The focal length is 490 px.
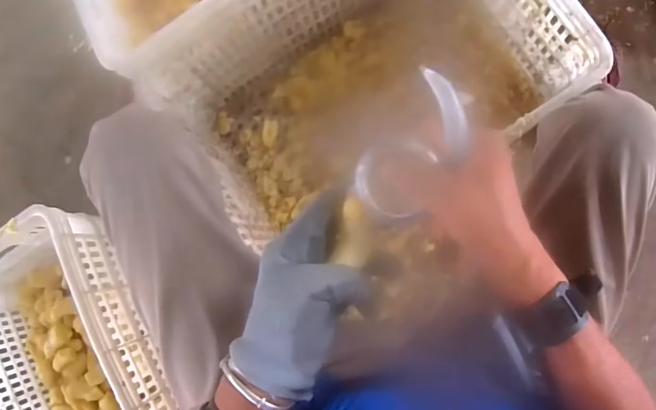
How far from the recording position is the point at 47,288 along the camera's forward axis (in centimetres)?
78.2

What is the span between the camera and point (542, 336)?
0.294 meters

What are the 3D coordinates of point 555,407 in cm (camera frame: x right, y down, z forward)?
(15.2, 14.0, 28.4)

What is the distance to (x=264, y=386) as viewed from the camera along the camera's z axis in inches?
11.95

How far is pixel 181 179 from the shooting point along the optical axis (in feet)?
1.305

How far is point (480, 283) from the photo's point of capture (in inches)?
12.10

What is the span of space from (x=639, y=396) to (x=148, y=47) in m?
0.648

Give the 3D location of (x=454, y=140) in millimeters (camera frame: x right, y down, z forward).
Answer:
(78, -42, 295)

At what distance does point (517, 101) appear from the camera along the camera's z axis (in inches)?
30.60

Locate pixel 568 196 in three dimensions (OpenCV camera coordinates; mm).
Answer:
(191, -9, 354)

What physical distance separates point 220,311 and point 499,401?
239 millimetres

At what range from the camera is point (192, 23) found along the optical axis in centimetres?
57.4

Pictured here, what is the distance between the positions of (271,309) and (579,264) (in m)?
0.247

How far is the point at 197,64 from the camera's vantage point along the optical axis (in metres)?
0.657

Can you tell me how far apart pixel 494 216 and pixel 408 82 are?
56.8 centimetres

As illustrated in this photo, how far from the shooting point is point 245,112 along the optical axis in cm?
82.8

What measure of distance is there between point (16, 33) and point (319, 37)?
761 mm
